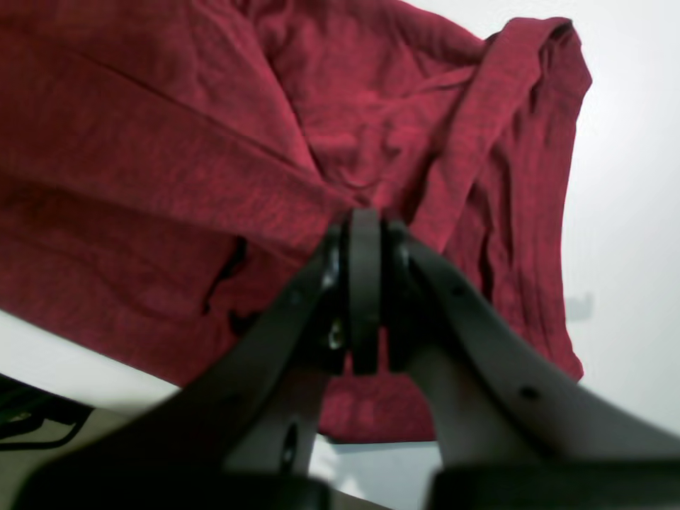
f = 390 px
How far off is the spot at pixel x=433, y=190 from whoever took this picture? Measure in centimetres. Roughly 18.4 centimetres.
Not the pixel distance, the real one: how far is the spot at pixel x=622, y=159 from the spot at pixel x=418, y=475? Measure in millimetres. Roughly 210 millimetres in a straight line.
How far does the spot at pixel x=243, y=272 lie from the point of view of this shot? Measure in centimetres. 18.7 centimetres.
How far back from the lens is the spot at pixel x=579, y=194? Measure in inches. 8.1 inches or so.
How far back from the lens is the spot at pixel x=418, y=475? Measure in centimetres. Roughly 20.7 centimetres from the viewpoint.
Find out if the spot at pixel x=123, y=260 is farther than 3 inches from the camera Yep
